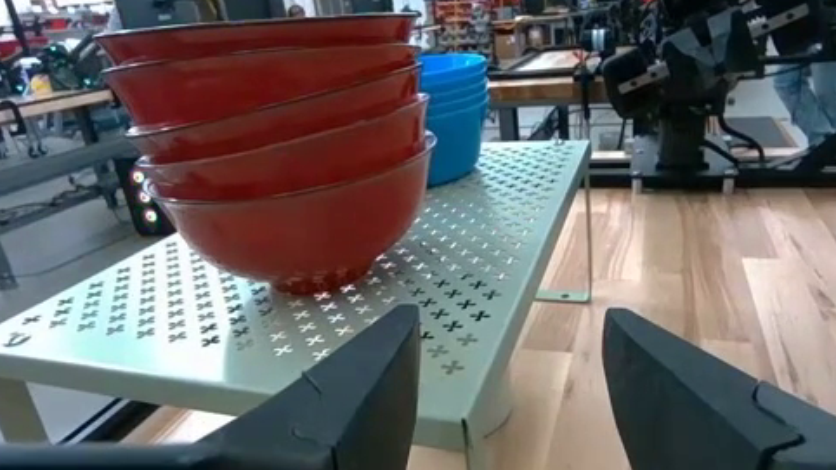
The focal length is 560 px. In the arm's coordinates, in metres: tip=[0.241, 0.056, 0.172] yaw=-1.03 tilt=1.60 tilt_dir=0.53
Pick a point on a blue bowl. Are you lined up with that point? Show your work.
Blue bowl: at (457, 124)
Going straight down, the gripper lands: below the image
Offset right in the image ≈ -0.017 m
Offset up in the image ≈ 0.257 m
Image right, in the arm's axes = (cos(yaw), sin(yaw)) = (cos(-1.03), sin(-1.03)) = (0.515, -0.857)
Image up, in the arm's axes = (-sin(yaw), cos(yaw)) = (0.857, 0.515)
Move = offset right × image right + offset up × image up = -0.017 × (0.515, -0.857) + 0.257 × (0.857, 0.515) = (0.211, 0.147) m
New position = tip + move = (0.241, 0.056) + (0.211, 0.147) = (0.452, 0.203) m
Length of the move = √(0.211² + 0.147²) = 0.257 m
Lined up (within 0.02 m)? 0.257 ≥ 0.02, so no
